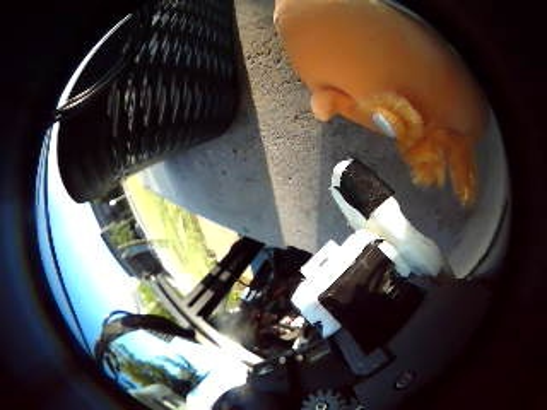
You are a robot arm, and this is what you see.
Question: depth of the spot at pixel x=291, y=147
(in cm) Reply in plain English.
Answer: Around 11 cm.

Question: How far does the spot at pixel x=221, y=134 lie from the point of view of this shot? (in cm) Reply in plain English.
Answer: Roughly 12 cm from the viewpoint.

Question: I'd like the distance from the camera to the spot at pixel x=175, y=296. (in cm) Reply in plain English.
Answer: Close to 22 cm.

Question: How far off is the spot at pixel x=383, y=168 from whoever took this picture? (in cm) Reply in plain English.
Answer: The camera is 9 cm from the spot at pixel x=383, y=168.

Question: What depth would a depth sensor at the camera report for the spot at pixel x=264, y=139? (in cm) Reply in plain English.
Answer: Estimated at 12 cm.

